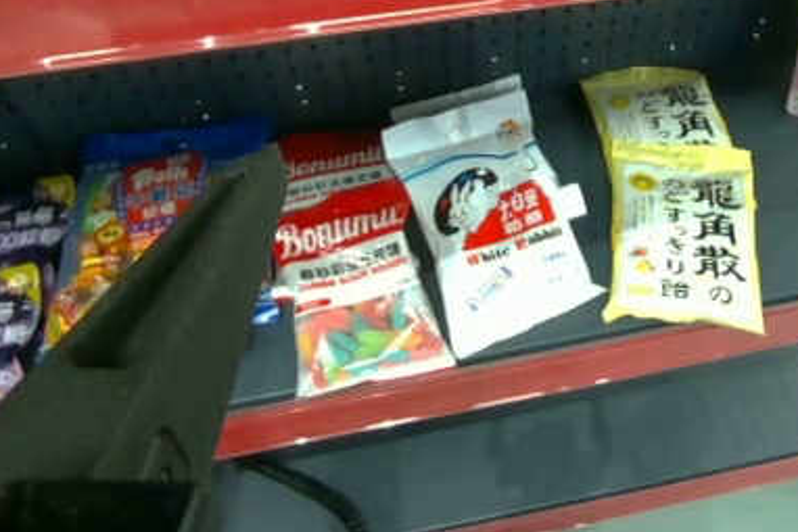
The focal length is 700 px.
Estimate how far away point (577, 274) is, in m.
0.596
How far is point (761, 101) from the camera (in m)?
0.734
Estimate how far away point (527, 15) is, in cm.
66.0
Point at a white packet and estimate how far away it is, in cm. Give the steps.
Pixel: (464, 153)
Edges: (446, 113), (529, 327)
Size in the image = sqrt((529 - 446)^2 + (327 - 113)^2) = 230 px
Actual size ≈ 20.7 cm
Distance = focal length * actual size / size in the image = 700 * 20.7 / 230 = 63.0 cm
